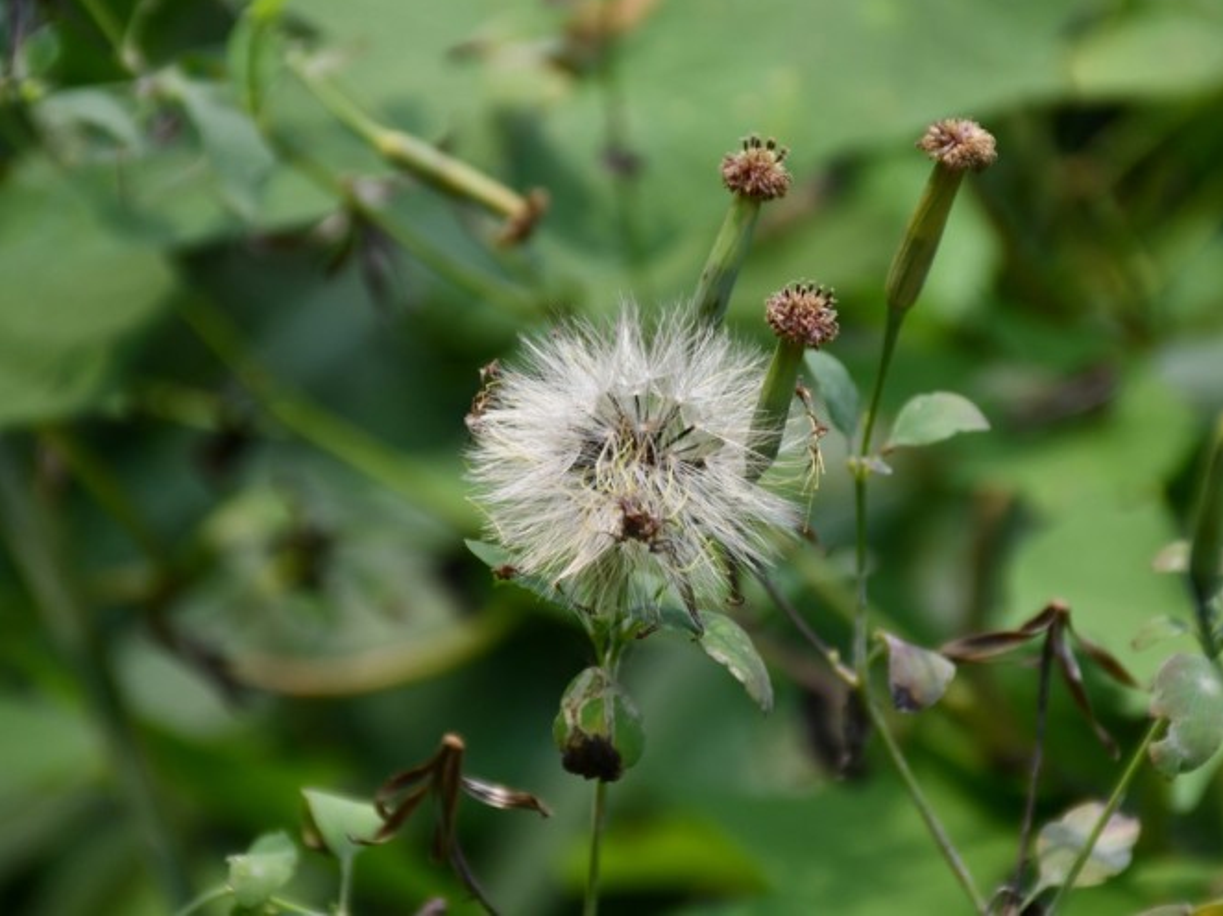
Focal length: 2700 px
Operator: Do you know how wide the second dandelion puff @ [629, 466] is? (Unit: cm)
Robot: 3.8 centimetres
Operator: Judging from the image, how far is the green leaf @ [1188, 713] from the second dandelion puff @ [629, 466]? (Unit: cm)
Robot: 7.0 centimetres
Operator: the depth at the second dandelion puff @ [629, 466]? (Unit: cm)
Robot: 31.1 centimetres
